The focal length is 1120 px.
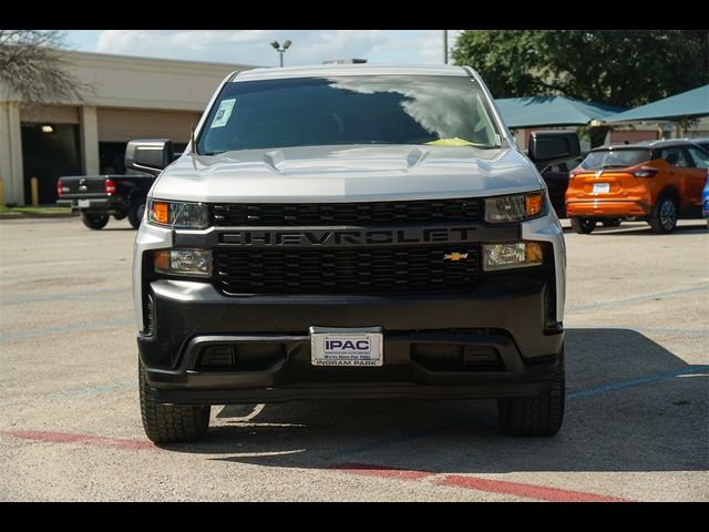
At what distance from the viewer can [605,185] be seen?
1944 cm

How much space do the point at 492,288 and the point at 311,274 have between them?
0.80 m

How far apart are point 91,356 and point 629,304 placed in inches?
201

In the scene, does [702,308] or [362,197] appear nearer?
[362,197]

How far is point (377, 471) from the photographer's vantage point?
4902 mm

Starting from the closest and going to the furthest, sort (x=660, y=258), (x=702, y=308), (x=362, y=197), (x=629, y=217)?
(x=362, y=197), (x=702, y=308), (x=660, y=258), (x=629, y=217)

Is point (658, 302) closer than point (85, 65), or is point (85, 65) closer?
point (658, 302)

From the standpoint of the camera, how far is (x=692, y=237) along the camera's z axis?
18688mm

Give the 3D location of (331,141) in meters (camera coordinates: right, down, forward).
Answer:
(-0.13, -0.69, 6.16)

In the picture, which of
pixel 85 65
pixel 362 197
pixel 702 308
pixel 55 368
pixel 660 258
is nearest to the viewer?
pixel 362 197

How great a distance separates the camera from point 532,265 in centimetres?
505

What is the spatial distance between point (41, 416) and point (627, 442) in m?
3.18

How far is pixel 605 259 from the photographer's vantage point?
15141mm

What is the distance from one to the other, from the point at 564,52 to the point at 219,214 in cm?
3788

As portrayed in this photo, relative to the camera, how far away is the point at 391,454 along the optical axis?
205 inches

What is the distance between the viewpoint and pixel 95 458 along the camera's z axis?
5270mm

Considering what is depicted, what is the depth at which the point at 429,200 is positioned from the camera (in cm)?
493

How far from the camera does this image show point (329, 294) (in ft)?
16.2

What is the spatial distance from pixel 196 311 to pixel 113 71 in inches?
1688

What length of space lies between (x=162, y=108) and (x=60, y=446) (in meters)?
43.7

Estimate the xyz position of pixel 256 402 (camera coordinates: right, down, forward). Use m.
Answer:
(-0.44, 0.62, 5.06)

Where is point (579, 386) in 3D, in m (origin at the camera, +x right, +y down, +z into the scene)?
(1.38, 0.74, 6.84)

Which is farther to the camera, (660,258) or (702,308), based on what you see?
(660,258)
